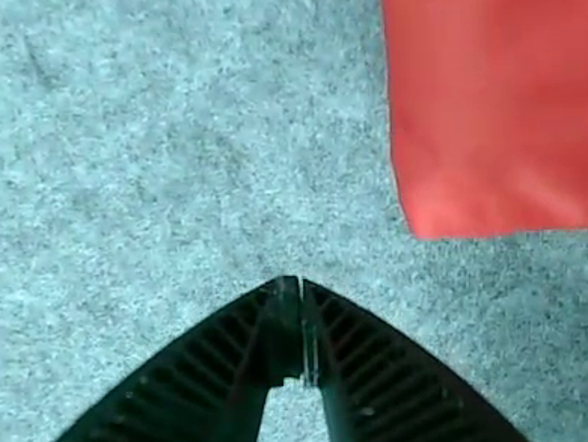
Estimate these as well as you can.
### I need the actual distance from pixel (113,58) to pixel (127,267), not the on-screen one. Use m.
Around 0.061 m.

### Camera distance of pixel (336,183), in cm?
18.8 cm or so.

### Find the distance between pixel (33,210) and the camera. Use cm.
Close to 20.1 cm.

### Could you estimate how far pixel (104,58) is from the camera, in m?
I'd estimate 0.182 m.

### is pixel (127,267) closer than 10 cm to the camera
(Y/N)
N

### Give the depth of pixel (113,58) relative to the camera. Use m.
Around 0.182 m.

